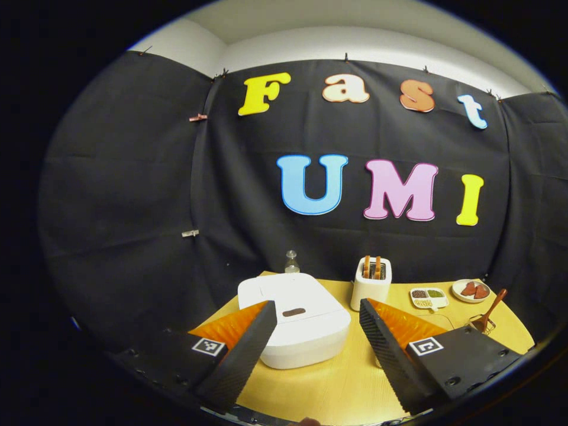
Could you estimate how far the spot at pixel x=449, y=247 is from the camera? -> 57.8cm
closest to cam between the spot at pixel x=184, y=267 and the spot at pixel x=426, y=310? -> The spot at pixel x=426, y=310
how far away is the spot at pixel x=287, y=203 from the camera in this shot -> 86.7cm
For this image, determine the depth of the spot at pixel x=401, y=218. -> 68.7cm
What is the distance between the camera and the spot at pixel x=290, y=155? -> 85.8cm
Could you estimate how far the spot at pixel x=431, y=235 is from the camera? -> 62.4cm
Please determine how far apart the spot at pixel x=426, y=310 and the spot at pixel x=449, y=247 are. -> 35.2cm
